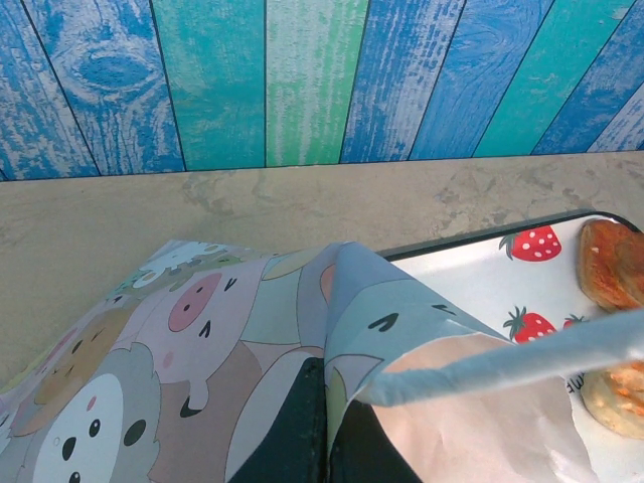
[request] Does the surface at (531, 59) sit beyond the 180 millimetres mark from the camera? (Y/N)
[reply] Y
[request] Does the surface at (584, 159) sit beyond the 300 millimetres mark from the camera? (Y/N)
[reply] Y
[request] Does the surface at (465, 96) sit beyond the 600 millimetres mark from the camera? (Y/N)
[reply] N
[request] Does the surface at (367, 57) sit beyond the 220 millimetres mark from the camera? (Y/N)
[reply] Y
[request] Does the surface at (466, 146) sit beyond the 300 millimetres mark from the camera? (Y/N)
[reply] Y
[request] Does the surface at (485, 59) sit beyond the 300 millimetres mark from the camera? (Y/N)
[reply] Y
